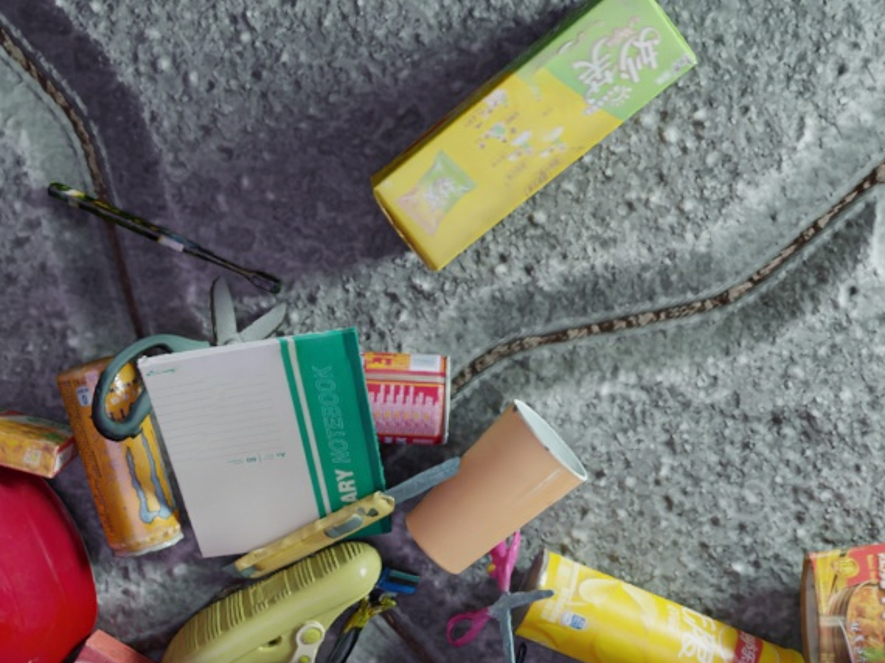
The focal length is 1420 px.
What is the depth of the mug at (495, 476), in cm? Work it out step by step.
Opposite edges: (421, 549), (557, 431)
Physical size across the line of sight ~ 13.3 cm
Size in the image = sqrt((557 - 421)**2 + (549 - 431)**2) = 180 px
Distance = focal length * physical size / size in the image = 1420 * 13.3 / 180 = 104.9 cm
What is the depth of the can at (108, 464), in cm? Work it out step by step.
Opposite edges: (90, 361), (149, 553)
Physical size across the line of sight ~ 15.1 cm
Size in the image = sqrt((149 - 90)**2 + (553 - 361)**2) = 201 px
Distance = focal length * physical size / size in the image = 1420 * 15.1 / 201 = 106.7 cm
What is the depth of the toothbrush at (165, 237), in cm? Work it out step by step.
Opposite edges: (49, 186), (282, 289)
Physical size across the line of sight ~ 18.8 cm
Size in the image = sqrt((282 - 49)**2 + (289 - 186)**2) = 255 px
Distance = focal length * physical size / size in the image = 1420 * 18.8 / 255 = 104.7 cm
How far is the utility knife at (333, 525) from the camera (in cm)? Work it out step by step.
Opposite edges: (232, 570), (456, 473)
Physical size across the line of sight ~ 18.3 cm
Size in the image = sqrt((456 - 232)**2 + (570 - 473)**2) = 244 px
Distance = focal length * physical size / size in the image = 1420 * 18.3 / 244 = 106.5 cm
